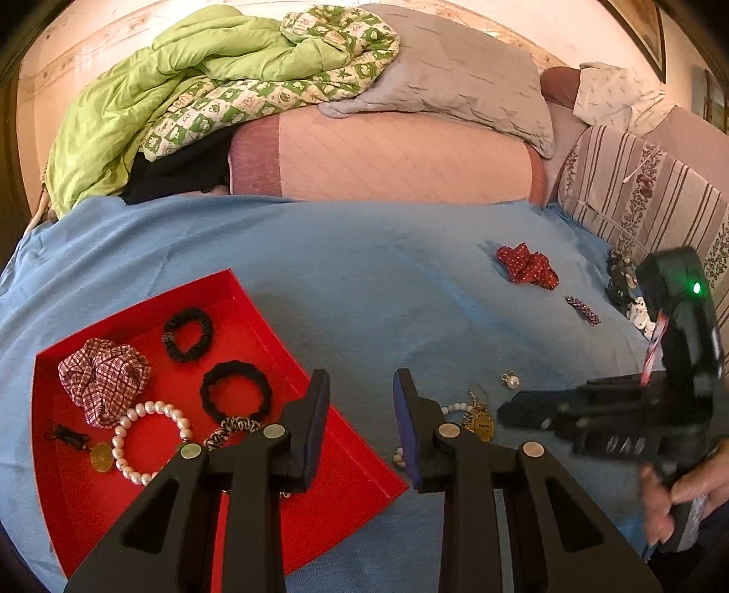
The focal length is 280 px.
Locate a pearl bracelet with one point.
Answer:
(151, 440)

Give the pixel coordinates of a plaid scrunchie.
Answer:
[103,381]

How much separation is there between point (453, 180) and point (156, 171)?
627 mm

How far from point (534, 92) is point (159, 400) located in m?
1.01

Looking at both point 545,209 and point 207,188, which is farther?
point 545,209

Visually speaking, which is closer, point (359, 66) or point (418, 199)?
point (359, 66)

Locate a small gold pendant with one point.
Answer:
[101, 457]

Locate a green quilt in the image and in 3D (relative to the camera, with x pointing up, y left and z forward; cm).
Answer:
(182, 101), at (40.5, 35.7, 35.8)

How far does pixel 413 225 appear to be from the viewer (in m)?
0.43

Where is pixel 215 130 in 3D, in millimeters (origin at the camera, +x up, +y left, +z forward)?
(332, 279, 404)

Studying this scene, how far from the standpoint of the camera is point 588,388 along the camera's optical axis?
0.476 feet

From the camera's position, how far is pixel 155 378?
17.7 cm

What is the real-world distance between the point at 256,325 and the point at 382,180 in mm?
412

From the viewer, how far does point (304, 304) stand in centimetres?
27.3

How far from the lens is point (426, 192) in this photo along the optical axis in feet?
1.80

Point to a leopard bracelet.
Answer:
[233,427]

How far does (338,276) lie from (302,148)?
0.992ft

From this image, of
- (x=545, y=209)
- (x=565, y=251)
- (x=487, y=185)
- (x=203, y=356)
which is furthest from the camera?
(x=545, y=209)

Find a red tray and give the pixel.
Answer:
[287,525]

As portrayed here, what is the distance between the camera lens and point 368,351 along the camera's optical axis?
23.7cm

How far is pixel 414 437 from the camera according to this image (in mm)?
77

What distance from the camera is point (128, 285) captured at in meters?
0.25

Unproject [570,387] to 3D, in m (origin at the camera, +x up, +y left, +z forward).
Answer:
(-0.083, -0.210, 0.218)
